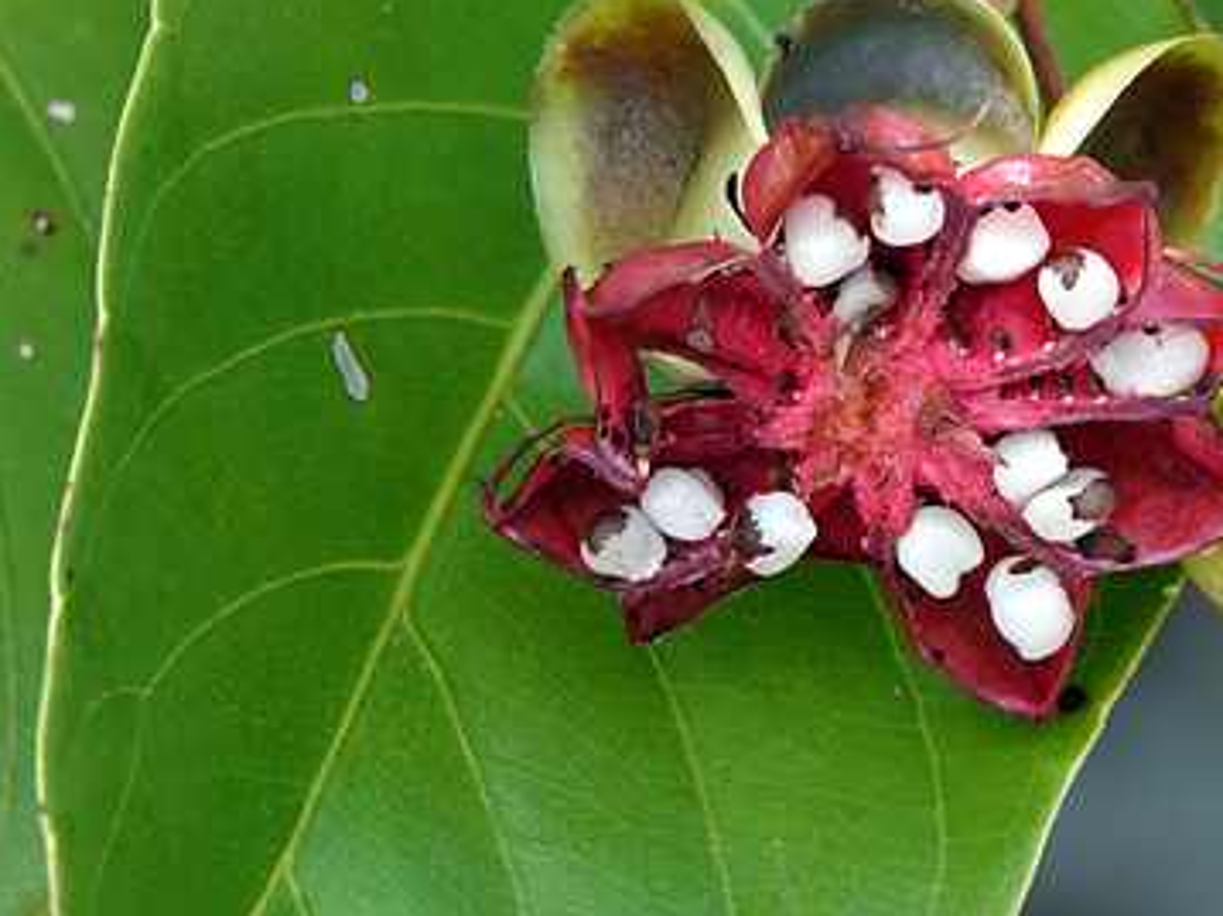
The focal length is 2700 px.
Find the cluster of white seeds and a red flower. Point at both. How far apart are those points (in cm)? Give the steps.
Cluster of white seeds: pixel (691, 524), depth: about 16.1 cm
Red flower: pixel (900, 401), depth: about 16.3 cm
Offset in the image plane: about 1.5 cm
Depth offset = 16.3 - 16.1 = 0.2 cm
Total distance = sqrt(offset in the image plane^2 + depth offset^2) = sqrt(1.5^2 + 0.2^2) = 1.5 cm
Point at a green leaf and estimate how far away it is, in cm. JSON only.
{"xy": [421, 712], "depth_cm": 17.4}
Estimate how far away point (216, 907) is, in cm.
16.8
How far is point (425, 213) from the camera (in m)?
0.176
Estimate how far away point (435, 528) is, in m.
0.175
